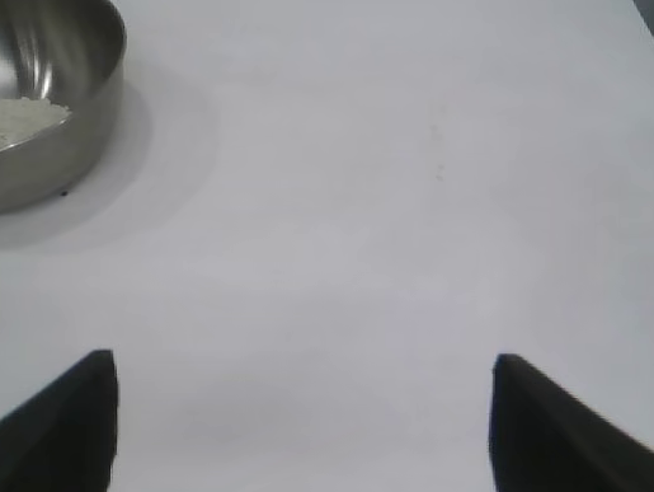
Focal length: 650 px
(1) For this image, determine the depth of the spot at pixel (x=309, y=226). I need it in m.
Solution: Somewhere near 0.42 m.
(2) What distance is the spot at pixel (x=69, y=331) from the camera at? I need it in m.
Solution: 0.37 m from the camera.
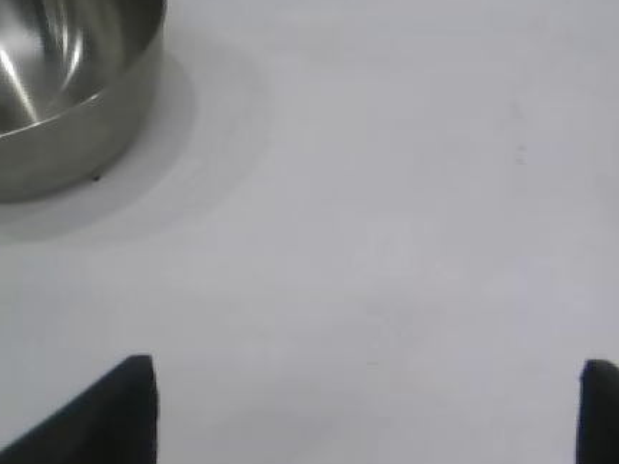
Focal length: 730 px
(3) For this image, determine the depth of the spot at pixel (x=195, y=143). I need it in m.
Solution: Somewhere near 0.49 m.
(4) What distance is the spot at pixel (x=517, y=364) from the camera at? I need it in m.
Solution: 0.36 m from the camera.
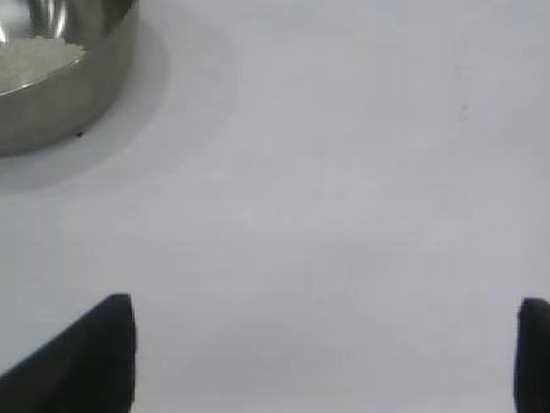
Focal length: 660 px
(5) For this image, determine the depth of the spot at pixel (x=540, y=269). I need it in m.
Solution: Somewhere near 0.36 m.
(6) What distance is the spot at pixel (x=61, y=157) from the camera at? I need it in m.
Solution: 0.44 m from the camera.
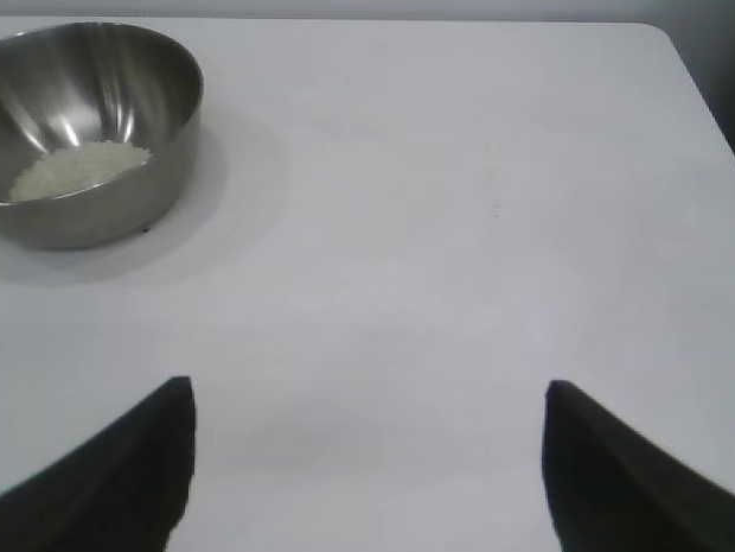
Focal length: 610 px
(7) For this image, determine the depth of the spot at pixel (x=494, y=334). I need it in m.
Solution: Somewhere near 0.38 m.
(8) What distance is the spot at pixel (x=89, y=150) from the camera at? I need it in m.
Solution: 0.48 m from the camera.
